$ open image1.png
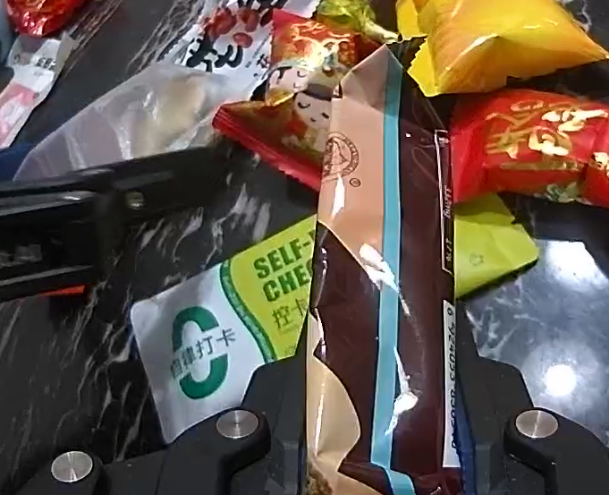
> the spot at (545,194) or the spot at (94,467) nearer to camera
the spot at (94,467)
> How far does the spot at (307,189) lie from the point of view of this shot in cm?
19.8 cm
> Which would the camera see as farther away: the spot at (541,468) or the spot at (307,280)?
the spot at (307,280)
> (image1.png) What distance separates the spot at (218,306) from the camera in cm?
17.5 cm
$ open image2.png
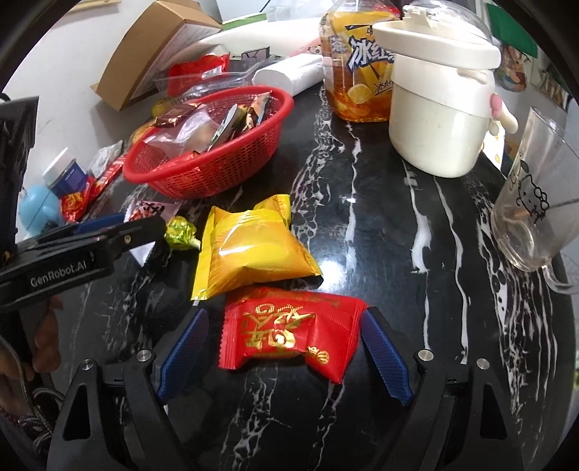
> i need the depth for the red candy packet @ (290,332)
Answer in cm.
10.1 cm
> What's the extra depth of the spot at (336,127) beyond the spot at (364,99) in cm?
3.3 cm
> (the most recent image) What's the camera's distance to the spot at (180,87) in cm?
31.8 cm
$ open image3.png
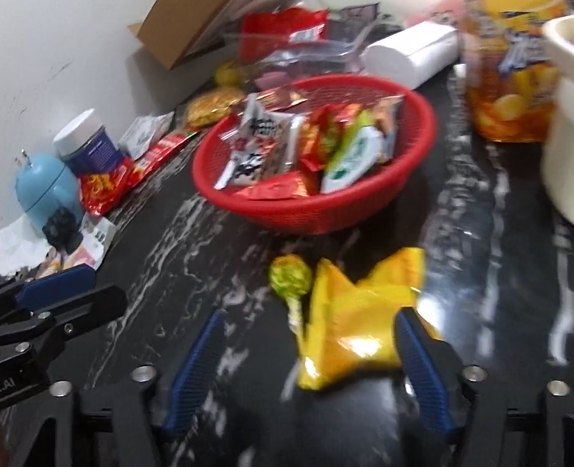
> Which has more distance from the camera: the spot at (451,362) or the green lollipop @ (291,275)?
the green lollipop @ (291,275)
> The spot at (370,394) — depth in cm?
14.2 cm
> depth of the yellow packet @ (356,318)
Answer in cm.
13.9 cm
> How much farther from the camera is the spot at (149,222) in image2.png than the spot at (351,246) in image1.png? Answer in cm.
4.3 cm
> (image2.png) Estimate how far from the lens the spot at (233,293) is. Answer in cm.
12.9 cm
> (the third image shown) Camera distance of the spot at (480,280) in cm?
16.0 cm
